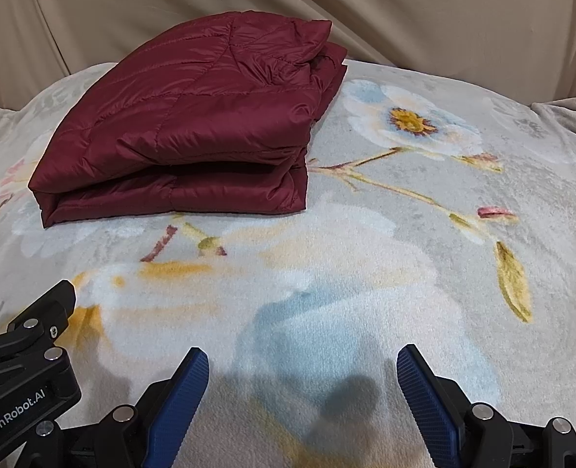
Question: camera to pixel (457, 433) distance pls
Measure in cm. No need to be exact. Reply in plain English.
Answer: Close to 5 cm.

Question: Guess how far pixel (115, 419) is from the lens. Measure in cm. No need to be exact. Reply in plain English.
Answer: Around 6 cm.

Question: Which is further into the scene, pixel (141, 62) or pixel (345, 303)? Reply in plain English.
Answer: I'd go with pixel (141, 62).

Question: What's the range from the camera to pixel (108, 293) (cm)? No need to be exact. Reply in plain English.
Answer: Pixel (108, 293) sits about 15 cm away.

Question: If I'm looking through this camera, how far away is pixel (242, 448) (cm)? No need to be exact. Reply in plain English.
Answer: Close to 9 cm.

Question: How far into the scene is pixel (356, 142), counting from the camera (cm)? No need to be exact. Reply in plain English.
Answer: It's about 27 cm away.

